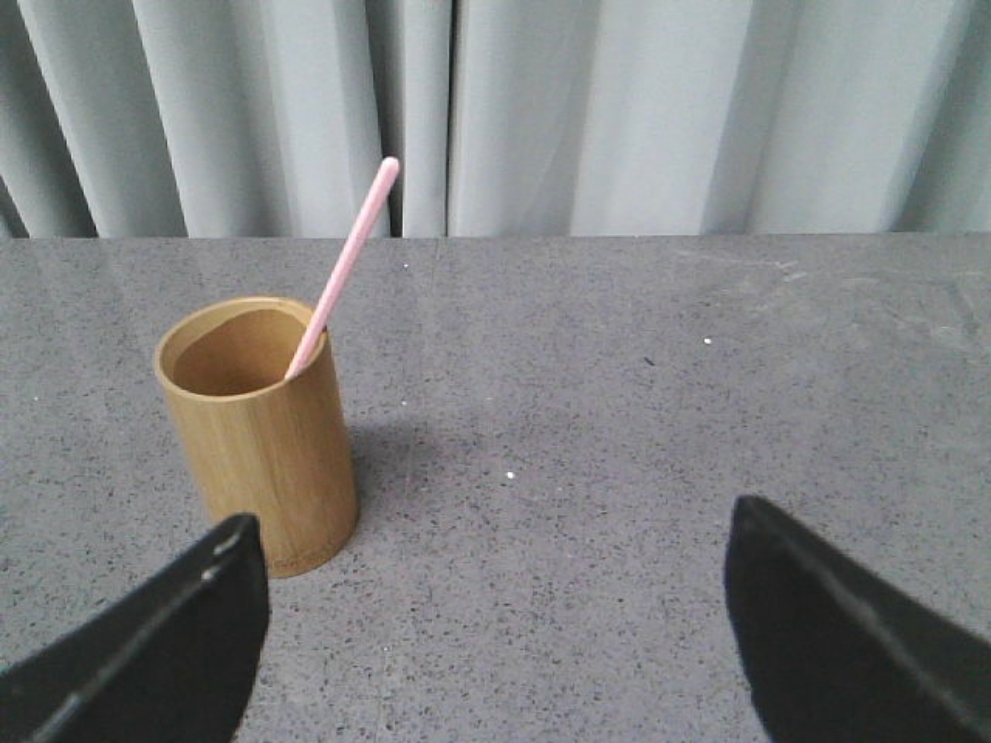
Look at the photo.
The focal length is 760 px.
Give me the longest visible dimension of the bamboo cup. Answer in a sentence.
The actual length of the bamboo cup is close to 15 cm.

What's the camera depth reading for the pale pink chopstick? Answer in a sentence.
The z-distance from the camera to the pale pink chopstick is 33 cm.

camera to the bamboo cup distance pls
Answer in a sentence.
The distance between the lens and the bamboo cup is 35 cm.

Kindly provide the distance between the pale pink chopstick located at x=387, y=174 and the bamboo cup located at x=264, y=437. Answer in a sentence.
The segment joining the pale pink chopstick located at x=387, y=174 and the bamboo cup located at x=264, y=437 has a length of 13 cm.

